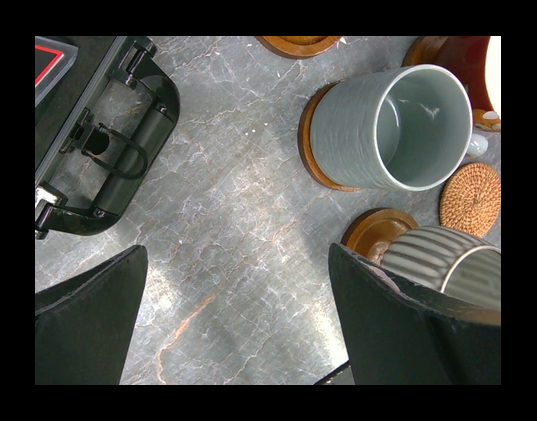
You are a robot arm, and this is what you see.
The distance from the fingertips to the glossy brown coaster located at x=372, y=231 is 23.5 centimetres.
